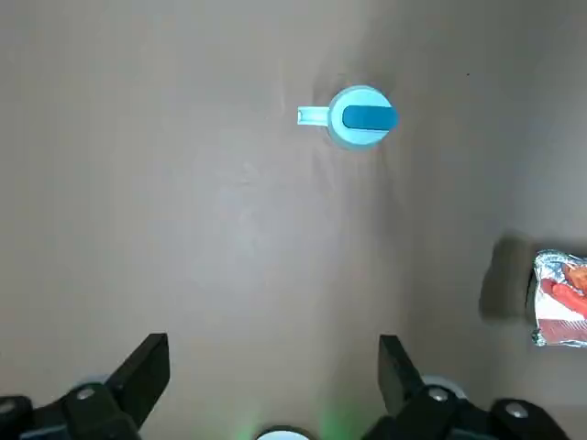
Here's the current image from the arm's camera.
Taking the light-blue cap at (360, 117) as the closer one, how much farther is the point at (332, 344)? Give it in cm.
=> 29.2
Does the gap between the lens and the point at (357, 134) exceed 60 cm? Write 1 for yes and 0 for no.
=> 0
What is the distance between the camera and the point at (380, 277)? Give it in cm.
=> 59.4
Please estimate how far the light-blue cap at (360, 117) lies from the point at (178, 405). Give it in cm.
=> 64.7
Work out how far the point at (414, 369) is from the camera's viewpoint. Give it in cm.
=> 11.1
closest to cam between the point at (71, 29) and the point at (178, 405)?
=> point at (71, 29)
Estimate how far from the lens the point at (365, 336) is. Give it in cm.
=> 62.4
